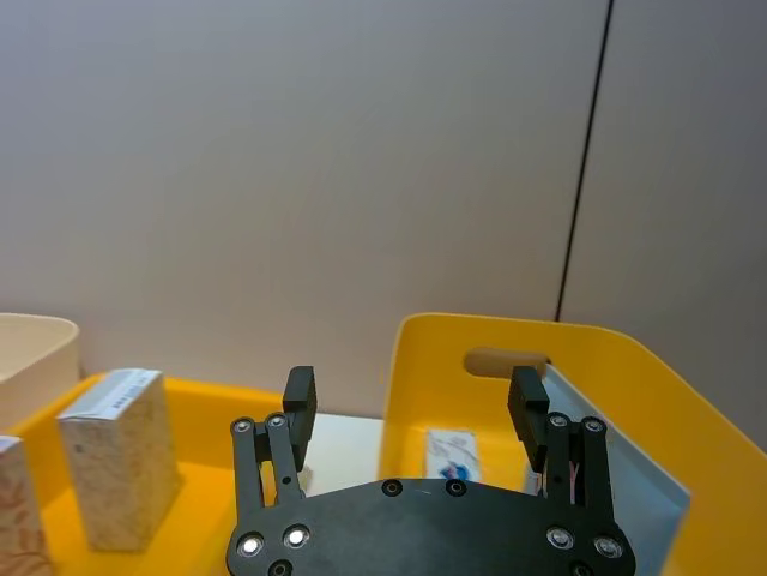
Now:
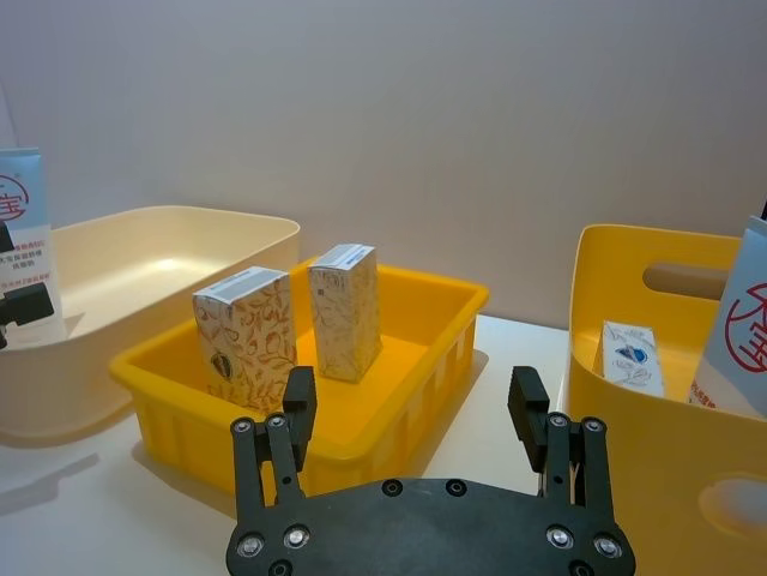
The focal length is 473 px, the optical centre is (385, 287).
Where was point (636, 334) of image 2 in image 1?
[459, 443]
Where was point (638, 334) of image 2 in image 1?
[460, 442]
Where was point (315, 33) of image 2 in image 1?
[81, 100]
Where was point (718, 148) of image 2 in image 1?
[517, 238]
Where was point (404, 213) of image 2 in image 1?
[210, 307]
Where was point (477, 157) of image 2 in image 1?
[287, 246]
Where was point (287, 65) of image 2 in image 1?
[46, 135]
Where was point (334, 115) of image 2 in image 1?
[115, 197]
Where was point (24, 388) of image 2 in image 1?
out of view
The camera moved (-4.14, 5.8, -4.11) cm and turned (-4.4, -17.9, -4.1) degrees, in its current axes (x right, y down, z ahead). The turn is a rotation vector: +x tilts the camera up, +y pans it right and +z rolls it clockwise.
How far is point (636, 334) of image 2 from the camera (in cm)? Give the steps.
Match in image 1: (459, 443)
Lens distortion: small
Without the rotation = (459, 443) rotated by (4.4, 17.9, 4.1) degrees = (608, 428)
Disparity in y = 428 - 334 = 94 px
Pixels from centre = 428 - 287 = 141 px
Depth = (focal length * move down - pixels from centre * move ahead) / disparity = (473 * 5.8 - 141 * (-4.11)) / 94 = (2743.4 - (-579.51)) / 94 = 3322.91 / 94 = 35.4 cm
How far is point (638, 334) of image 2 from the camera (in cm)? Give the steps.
Match in image 1: (460, 442)
Lens distortion: small
Without the rotation = (460, 442) rotated by (4.4, 17.9, 4.1) degrees = (610, 427)
Disparity in y = 427 - 334 = 93 px
Pixels from centre = 427 - 287 = 140 px
Depth = (focal length * move down - pixels from centre * move ahead) / disparity = (473 * 5.8 - 140 * (-4.11)) / 93 = (2743.4 - (-575.4)) / 93 = 3318.8 / 93 = 35.7 cm
